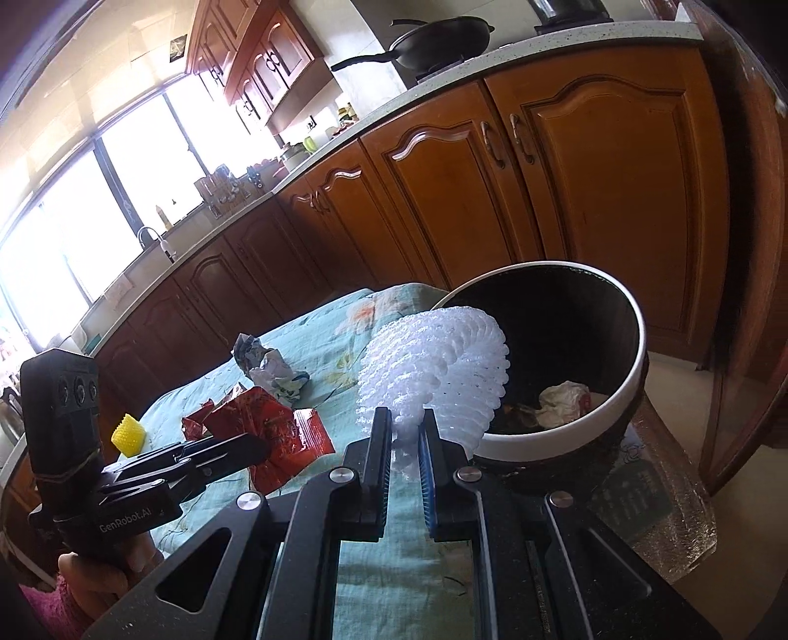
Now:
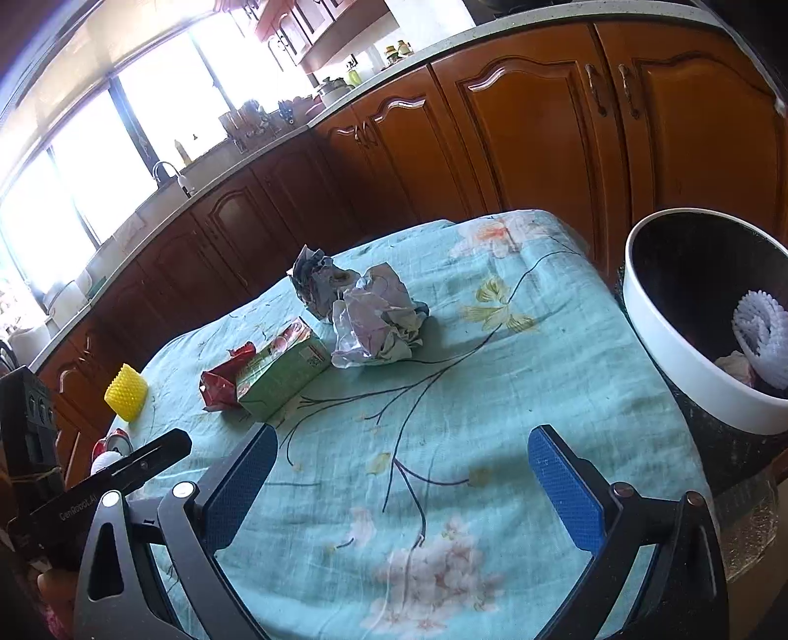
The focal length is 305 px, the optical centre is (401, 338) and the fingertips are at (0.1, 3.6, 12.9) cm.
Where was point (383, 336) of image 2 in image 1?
[272, 395]
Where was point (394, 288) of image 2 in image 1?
[280, 366]
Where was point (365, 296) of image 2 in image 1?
[261, 372]
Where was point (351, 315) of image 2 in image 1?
[257, 383]
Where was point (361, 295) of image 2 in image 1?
[259, 371]
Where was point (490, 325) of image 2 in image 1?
[336, 385]
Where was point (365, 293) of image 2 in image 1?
[261, 370]
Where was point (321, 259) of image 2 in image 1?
[252, 342]
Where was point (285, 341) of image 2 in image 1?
[229, 398]
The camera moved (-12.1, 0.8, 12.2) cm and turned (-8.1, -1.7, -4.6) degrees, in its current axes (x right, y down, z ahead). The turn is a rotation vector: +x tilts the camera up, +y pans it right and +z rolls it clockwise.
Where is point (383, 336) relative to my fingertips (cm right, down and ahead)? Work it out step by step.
In image 1: (272, 395)
Lens distortion: too large to triangulate
Depth by eye ~ 19.4 cm
Right of the camera = (x - centre x) * depth / focal length = (383 - 401) * 19.4 / 305 = -1.1 cm
Down from the camera = (y - centre y) * depth / focal length = (336 - 338) * 19.4 / 305 = -0.1 cm
Offset = (right, down, depth) - fingertips = (-1.1, -0.1, 19.4) - (0.1, 3.6, 12.9) = (-1.2, -3.7, 6.5) cm
Between the fingers? no
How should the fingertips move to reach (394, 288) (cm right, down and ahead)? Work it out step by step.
In image 1: (280, 366)
Lens distortion: too large to triangulate
Depth by eye ~ 20.4 cm
Right of the camera = (x - centre x) * depth / focal length = (394 - 401) * 20.4 / 305 = -0.5 cm
Down from the camera = (y - centre y) * depth / focal length = (288 - 338) * 20.4 / 305 = -3.3 cm
Offset = (right, down, depth) - fingertips = (-0.5, -3.3, 20.4) - (0.1, 3.6, 12.9) = (-0.6, -6.9, 7.5) cm
Between the fingers? no
